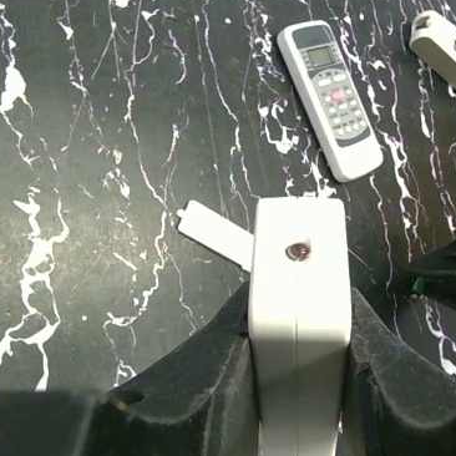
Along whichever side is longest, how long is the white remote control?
133 mm.
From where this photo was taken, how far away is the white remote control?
437 mm.
